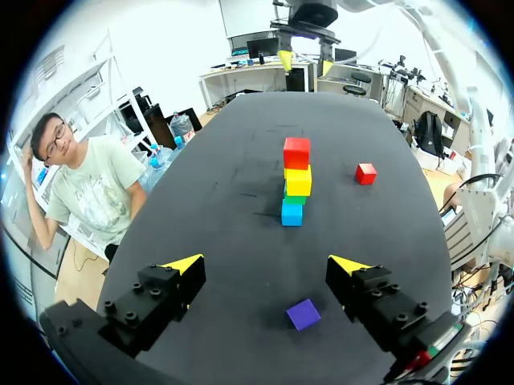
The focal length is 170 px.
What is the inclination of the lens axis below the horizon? about 48°
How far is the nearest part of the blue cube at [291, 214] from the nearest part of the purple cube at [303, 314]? about 11.5 centimetres
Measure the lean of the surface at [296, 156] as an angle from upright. about 13°
